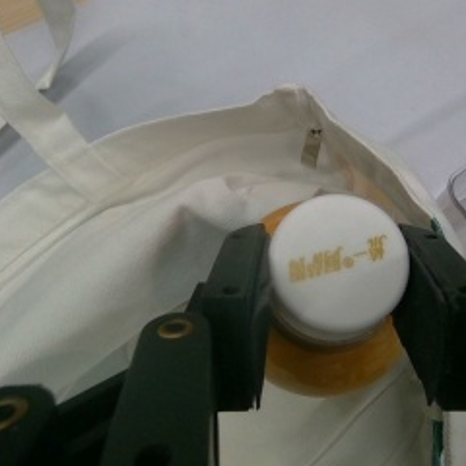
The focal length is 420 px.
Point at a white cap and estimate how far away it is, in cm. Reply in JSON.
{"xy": [338, 251], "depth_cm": 9.0}
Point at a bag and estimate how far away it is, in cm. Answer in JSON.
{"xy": [24, 309], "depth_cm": 16.2}
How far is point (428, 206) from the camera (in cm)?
13.4
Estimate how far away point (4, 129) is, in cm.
27.6
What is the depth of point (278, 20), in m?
0.31
